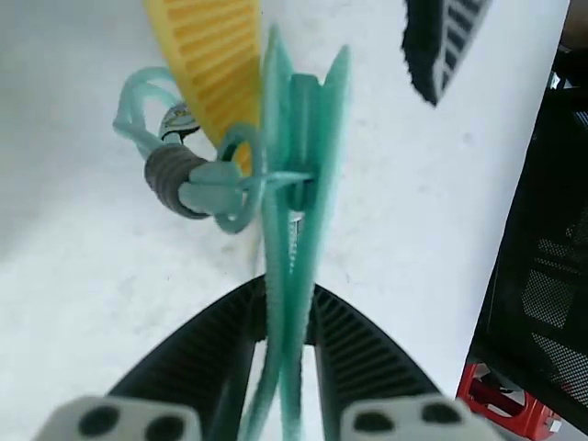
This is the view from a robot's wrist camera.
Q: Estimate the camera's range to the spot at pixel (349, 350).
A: About 9.8 centimeters from the camera.
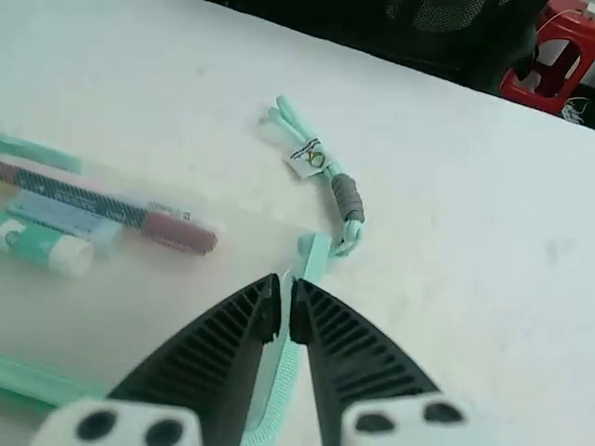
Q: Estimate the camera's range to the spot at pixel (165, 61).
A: About 34.6 centimeters from the camera.
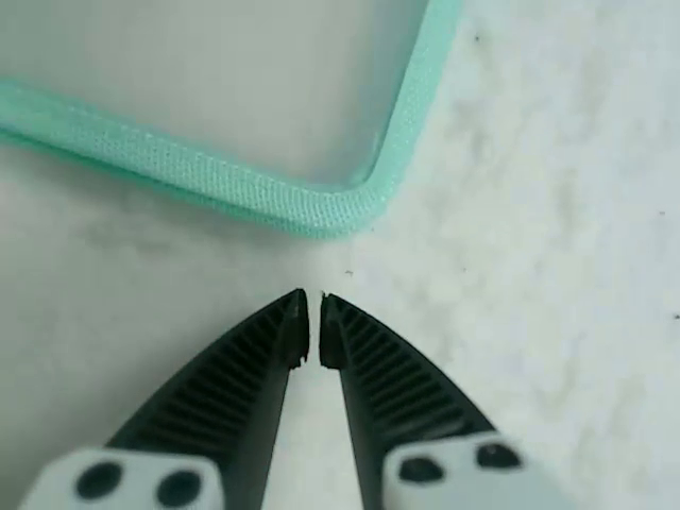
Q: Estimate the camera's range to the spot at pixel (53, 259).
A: About 14.6 centimeters from the camera.
